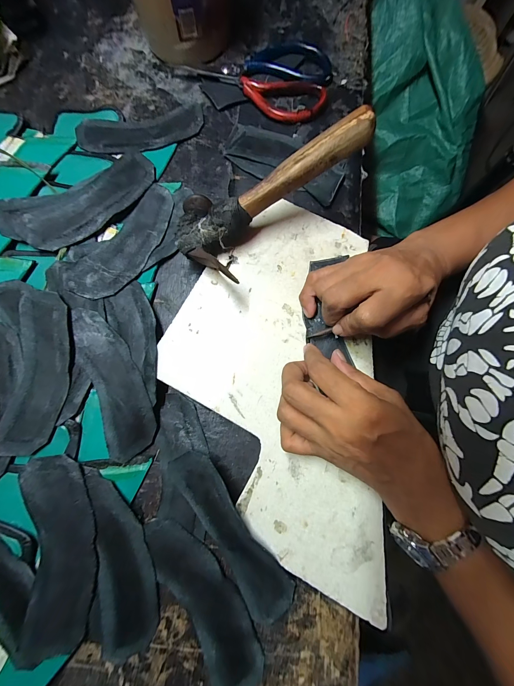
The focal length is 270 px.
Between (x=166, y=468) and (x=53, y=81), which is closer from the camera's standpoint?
(x=166, y=468)

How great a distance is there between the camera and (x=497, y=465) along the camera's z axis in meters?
0.145

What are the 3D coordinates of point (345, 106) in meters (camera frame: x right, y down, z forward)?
(0.106, -0.284, 0.321)

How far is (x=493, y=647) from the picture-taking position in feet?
0.590

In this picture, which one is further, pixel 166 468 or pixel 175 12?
pixel 175 12

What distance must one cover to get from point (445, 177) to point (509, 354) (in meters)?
0.906

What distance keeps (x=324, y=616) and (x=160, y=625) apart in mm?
142

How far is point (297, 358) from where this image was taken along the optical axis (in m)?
0.247

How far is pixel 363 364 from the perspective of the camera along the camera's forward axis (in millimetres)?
244

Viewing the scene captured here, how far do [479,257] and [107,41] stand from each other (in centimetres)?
50.9

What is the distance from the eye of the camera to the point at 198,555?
9.26 inches

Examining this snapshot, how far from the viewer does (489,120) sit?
48.69 inches

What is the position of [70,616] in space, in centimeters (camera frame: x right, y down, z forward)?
(-15.5, 22.7, 22.2)

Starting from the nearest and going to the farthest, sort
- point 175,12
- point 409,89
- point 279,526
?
point 279,526
point 175,12
point 409,89

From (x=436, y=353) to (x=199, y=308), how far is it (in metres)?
0.226

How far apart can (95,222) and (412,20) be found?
2.961ft

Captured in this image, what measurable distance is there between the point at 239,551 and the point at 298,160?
330 mm

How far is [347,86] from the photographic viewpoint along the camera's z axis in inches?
12.91

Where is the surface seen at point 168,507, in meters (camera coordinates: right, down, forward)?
(-0.082, 0.152, 0.246)

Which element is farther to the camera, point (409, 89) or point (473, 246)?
point (409, 89)

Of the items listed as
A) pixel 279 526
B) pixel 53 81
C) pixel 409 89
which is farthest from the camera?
pixel 409 89

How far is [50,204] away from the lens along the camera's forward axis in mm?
274

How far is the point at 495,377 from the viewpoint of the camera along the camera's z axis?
154 millimetres
